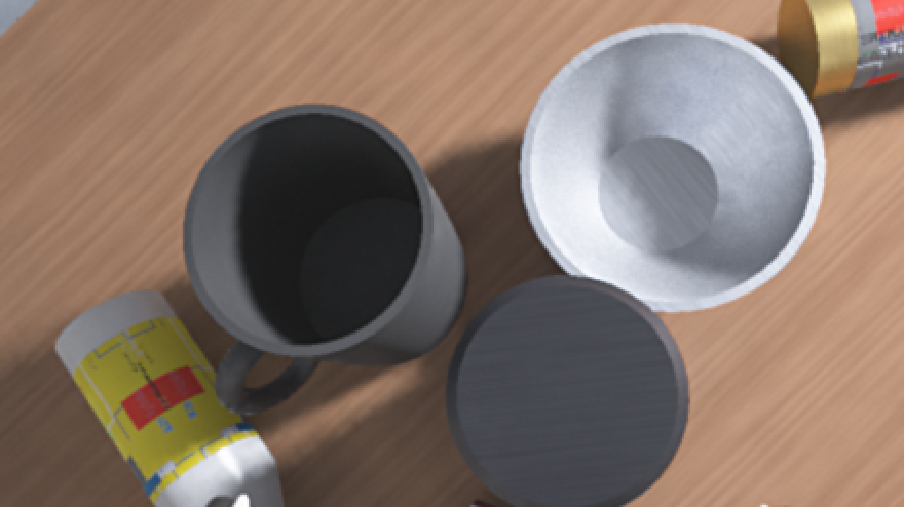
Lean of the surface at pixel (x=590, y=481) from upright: 90°
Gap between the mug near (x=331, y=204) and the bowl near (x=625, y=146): 1.2 inches
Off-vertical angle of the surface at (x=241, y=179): 1°
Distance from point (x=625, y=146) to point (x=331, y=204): 5.3 inches
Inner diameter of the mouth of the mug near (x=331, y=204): 3.0 inches
